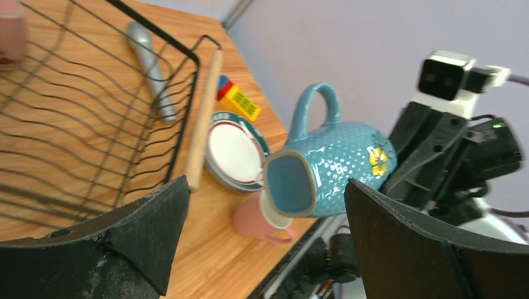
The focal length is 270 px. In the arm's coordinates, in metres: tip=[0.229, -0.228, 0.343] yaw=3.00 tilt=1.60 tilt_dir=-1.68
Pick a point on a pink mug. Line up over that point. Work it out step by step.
Pink mug: at (257, 221)
Going straight down, the gripper lands at: (96, 295)
Error right in the picture ~ 0.200 m
Error up in the picture ~ 0.145 m
Picture right, in the arm's axes = (cos(yaw), sin(yaw)) = (cos(3.00), sin(3.00)) = (-0.990, 0.141)
Picture up, in the arm's axes = (-sin(yaw), cos(yaw)) = (-0.141, -0.990)
Move = error right * picture right + error up * picture up = 0.200 * (-0.990, 0.141) + 0.145 * (-0.141, -0.990) = (-0.218, -0.115) m
Goal = tip + move = (0.229, -0.228) + (-0.218, -0.115) = (0.011, -0.343) m
Distance to move = sqrt((-0.218)**2 + (-0.115)**2) = 0.246 m
Lined up to begin with (within 0.02 m)? 0.246 >= 0.02, so no
